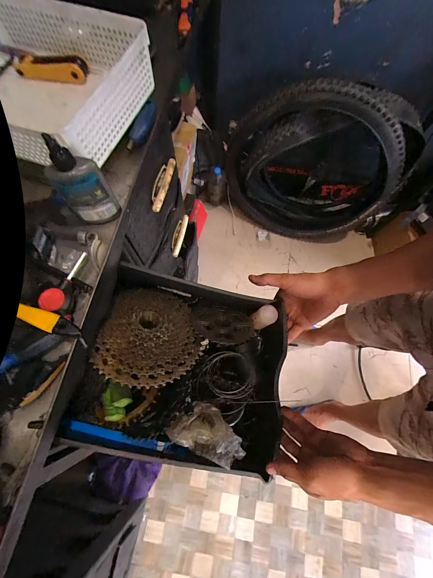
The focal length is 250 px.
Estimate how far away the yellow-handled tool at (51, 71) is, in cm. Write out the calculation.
Opposite edges: (13, 63), (89, 71)
Actual size across the line of sight ~ 13.5 cm
Apparent size = sqrt((89 - 13)**2 + (71 - 63)**2) = 76 px
Depth = focal length * actual size / apparent size = 250 * 13.5 / 76 = 44.4 cm
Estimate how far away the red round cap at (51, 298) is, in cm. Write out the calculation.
Opposite edges: (37, 299), (65, 299)
Actual size across the line of sight ~ 3.5 cm
Apparent size = 65 - 37 = 28 px
Depth = focal length * actual size / apparent size = 250 * 3.5 / 28 = 31.2 cm
